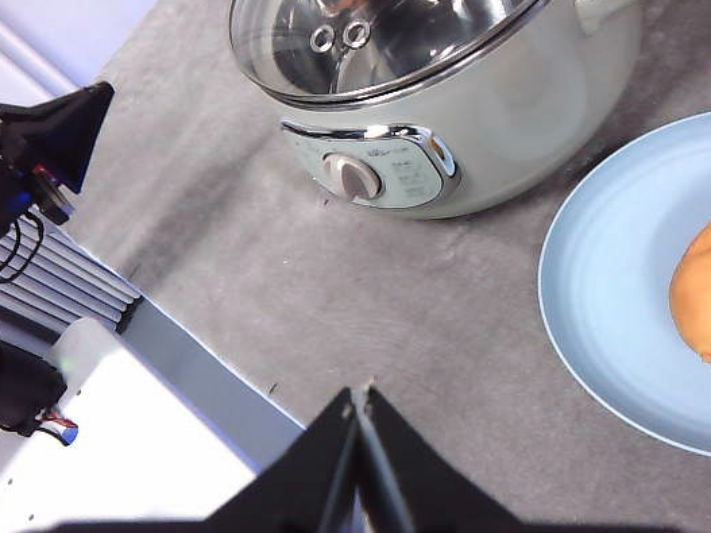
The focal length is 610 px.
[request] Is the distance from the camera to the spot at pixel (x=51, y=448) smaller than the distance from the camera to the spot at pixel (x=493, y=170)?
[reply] no
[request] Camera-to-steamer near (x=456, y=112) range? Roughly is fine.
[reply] 329 millimetres
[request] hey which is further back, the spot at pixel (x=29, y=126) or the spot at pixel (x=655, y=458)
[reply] the spot at pixel (x=29, y=126)
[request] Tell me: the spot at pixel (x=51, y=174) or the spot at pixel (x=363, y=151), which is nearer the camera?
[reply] the spot at pixel (x=363, y=151)
